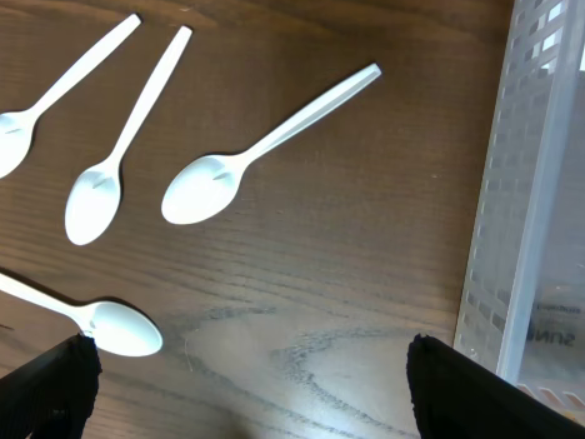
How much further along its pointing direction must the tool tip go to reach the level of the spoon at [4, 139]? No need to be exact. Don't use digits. Eight inches
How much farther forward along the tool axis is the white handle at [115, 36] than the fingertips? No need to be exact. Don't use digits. Nine inches
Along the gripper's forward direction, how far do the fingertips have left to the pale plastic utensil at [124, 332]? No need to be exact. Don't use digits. Six inches
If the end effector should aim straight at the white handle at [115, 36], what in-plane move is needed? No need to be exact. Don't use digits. Left by four inches, up by two inches
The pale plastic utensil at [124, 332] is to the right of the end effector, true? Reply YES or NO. NO
